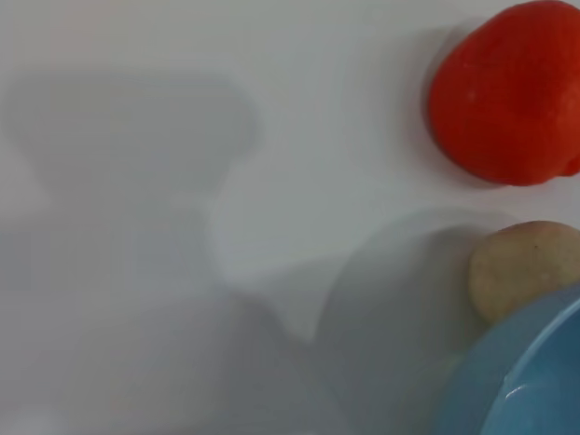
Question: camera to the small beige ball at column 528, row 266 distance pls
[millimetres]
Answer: 223 mm

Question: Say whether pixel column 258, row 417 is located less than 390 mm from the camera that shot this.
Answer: yep

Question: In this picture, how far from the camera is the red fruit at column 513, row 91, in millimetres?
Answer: 239 mm

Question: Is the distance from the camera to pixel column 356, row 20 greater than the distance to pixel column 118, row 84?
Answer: yep

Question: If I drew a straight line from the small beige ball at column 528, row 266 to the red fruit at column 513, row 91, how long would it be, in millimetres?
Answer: 73 mm

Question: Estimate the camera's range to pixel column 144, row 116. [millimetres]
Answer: 235 mm

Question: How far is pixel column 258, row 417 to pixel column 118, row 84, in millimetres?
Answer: 145 mm

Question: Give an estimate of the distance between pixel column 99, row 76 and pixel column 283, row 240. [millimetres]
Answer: 101 mm

